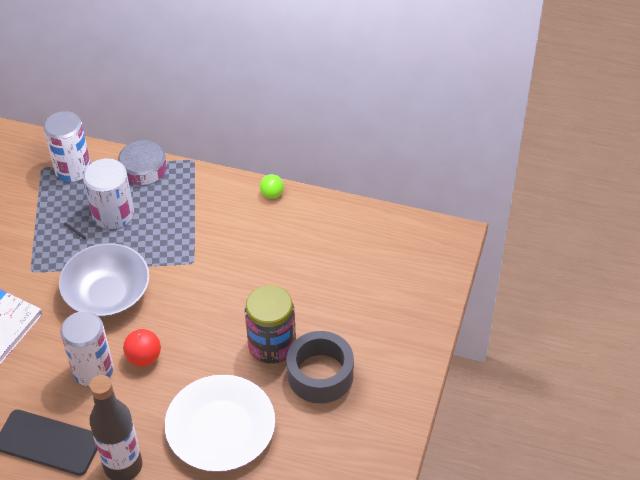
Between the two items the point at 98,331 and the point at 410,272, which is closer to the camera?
the point at 98,331

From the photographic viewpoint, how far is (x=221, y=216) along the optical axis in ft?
7.421

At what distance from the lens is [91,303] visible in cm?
214.3

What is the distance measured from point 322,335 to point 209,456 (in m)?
0.263

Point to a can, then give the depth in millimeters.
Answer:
(86,347), 1958 millimeters

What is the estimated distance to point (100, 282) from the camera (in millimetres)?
2170

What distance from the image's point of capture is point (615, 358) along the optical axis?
3.095 meters

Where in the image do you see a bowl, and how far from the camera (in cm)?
[104,279], 217.4 cm

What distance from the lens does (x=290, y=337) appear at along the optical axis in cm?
203.4

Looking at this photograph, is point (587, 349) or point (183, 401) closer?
point (183, 401)

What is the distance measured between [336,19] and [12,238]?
709 millimetres

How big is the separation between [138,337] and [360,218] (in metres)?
0.461

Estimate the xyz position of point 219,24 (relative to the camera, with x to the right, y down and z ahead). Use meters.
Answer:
(-0.193, -0.415, 2.472)

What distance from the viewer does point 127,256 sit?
85.61 inches

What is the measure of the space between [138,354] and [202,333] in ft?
0.410

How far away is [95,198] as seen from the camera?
7.158ft

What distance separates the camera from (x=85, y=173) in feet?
7.158

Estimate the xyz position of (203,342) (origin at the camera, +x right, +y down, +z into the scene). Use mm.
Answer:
(-190, 167, 2097)

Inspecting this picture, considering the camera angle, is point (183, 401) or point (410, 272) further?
point (410, 272)
